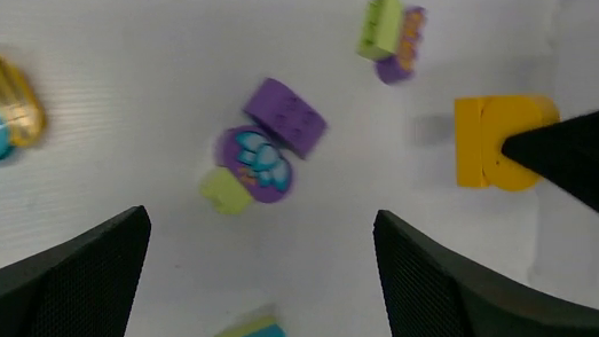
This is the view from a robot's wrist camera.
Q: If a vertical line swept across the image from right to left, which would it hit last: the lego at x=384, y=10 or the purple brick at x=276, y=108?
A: The purple brick
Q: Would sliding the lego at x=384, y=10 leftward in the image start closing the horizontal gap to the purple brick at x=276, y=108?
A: Yes
